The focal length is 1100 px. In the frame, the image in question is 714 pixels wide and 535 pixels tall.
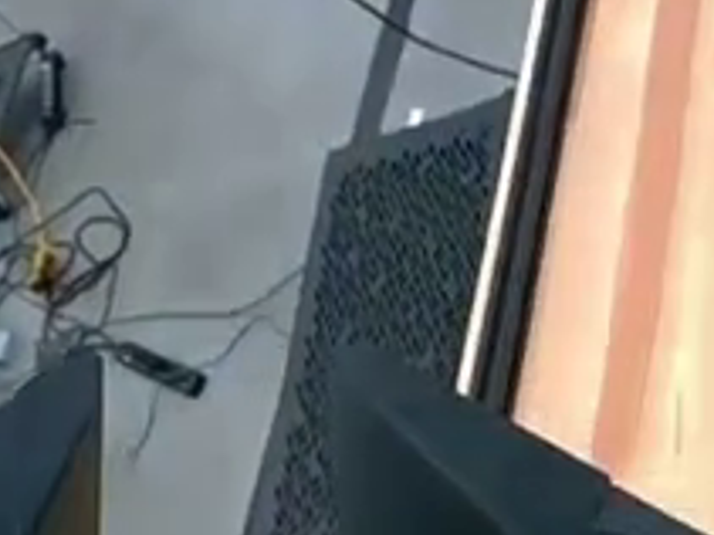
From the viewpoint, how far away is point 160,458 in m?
2.121

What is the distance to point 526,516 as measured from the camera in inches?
2.89

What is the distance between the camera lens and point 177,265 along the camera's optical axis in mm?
2397

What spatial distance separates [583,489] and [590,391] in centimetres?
59.7

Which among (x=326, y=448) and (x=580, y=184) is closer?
(x=580, y=184)

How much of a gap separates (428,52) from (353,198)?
1.071 meters

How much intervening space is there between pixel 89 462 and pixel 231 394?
2.035m

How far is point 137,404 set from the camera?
2.244 meters

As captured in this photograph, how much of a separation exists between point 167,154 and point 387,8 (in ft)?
2.121

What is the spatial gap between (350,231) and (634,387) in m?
0.565

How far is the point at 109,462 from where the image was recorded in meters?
2.216

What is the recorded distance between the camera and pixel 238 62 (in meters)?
2.627

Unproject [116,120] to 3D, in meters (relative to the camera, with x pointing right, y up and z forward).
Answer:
(-0.642, 0.393, 2.863)

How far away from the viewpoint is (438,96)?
7.006 ft

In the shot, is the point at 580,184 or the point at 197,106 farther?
the point at 197,106

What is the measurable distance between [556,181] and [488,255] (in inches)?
2.64

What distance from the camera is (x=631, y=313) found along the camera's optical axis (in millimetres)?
671

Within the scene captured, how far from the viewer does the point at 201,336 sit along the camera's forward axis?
2.226 m

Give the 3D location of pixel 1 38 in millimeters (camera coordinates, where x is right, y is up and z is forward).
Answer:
(-1214, 785, 3587)

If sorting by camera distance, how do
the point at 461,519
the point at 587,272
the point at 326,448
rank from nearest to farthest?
the point at 461,519 < the point at 587,272 < the point at 326,448

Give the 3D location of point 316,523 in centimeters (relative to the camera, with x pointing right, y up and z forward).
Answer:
(-4.1, -23.2, 102.3)

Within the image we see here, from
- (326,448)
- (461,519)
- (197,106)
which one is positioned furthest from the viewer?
(197,106)
